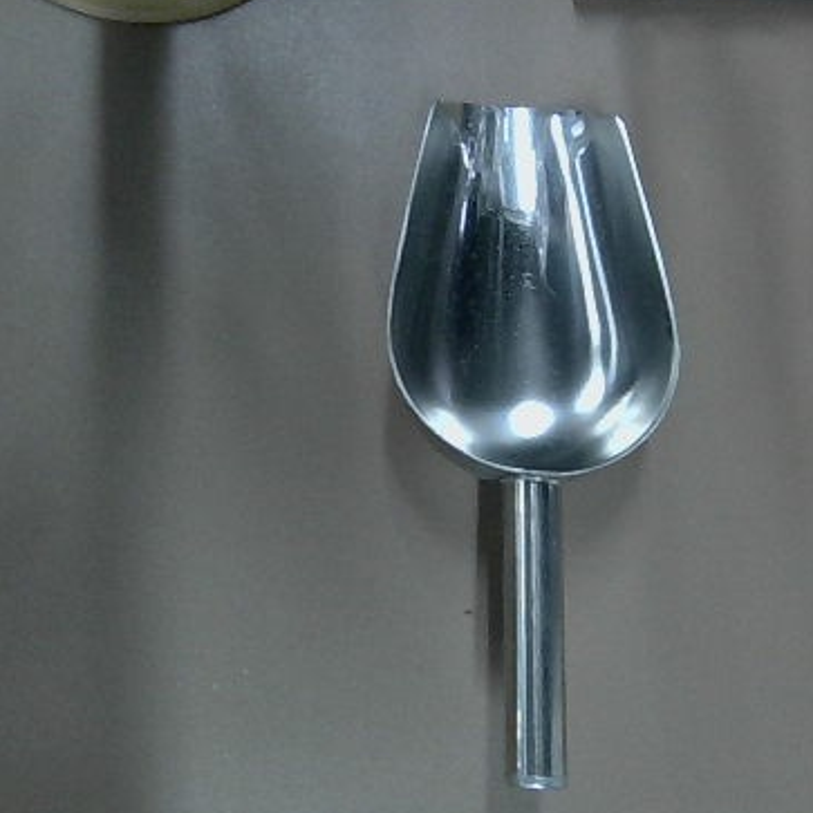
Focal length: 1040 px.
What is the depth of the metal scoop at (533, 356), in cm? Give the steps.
True size ~ 23.3 cm
Edge pixels: (533, 108), (533, 787)
Size in the image = 787 - 108 = 679 px
Distance from the camera = focal length * true size / size in the image = 1040 * 23.3 / 679 = 35.7 cm
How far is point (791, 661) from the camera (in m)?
0.378
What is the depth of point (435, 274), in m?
0.352
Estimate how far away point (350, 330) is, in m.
0.374
